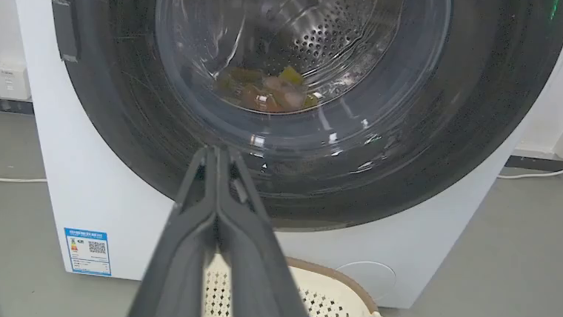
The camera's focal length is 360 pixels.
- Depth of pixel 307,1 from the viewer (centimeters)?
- Around 40.9 centimetres.
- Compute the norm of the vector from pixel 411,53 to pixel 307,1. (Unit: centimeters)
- My estimate is 13.5 centimetres.
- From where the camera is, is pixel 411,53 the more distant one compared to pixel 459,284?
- No
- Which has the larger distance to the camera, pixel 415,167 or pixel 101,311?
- Pixel 101,311 is farther.
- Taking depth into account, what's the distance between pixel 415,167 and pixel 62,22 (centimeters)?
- Close to 41.8 centimetres.
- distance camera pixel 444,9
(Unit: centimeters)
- Its depth is about 39.6 centimetres.
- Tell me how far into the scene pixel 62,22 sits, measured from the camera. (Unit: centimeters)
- 32.5 centimetres.
